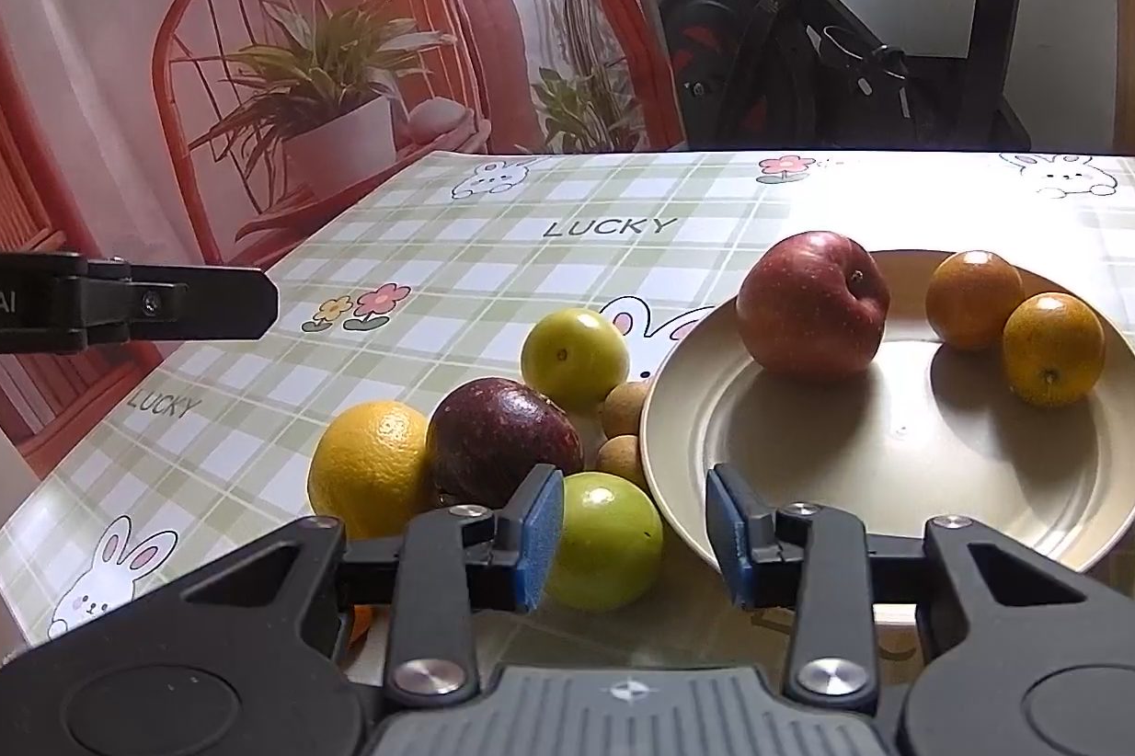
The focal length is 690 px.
Input: Suppose the round green fruit at 606,565 and the yellow fruit at 1050,337 swapped spots. In the image, which side of the round green fruit at 606,565 would the yellow fruit at 1050,337 then be on: left or right?
Output: Left
Input: Which of the image's two halves, left or right, should you print if you want the yellow fruit at 1050,337 out of the print?
Output: Left
Input: Should the camera pan right to bring the apple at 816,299 to the centre of the shot?
Output: Yes
Input: Which of the yellow fruit at 1050,337 or the round green fruit at 606,565 sits with a smaller gap to the image's lower border?
Output: The round green fruit
Input: What sign is the apple's horizontal offset from centre if leftward counts as positive, positive or negative?
Output: Negative
